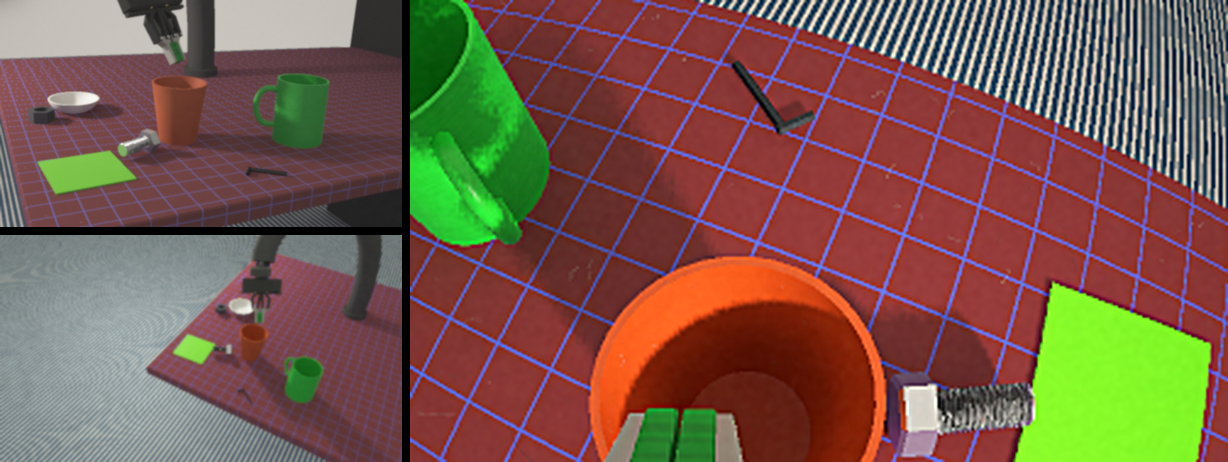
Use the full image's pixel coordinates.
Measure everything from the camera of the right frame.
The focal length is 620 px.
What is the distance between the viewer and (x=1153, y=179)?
336 mm

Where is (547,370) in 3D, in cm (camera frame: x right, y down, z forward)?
(-12.6, 6.4, 26.3)

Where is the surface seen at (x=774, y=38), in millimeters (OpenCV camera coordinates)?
(-24, -115, 356)

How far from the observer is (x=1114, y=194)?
0.328 m

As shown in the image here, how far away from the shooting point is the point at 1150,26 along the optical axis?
1.443m

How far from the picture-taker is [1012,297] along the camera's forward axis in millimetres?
296

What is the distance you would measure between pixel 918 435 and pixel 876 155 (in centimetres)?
15.0

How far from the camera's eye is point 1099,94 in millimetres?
1310

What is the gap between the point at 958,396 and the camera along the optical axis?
0.822ft

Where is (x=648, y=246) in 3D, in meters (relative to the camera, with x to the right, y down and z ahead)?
(-0.083, 0.007, 0.293)

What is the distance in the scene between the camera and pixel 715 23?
359mm

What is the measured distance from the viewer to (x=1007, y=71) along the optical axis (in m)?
1.307

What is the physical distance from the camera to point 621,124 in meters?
0.324
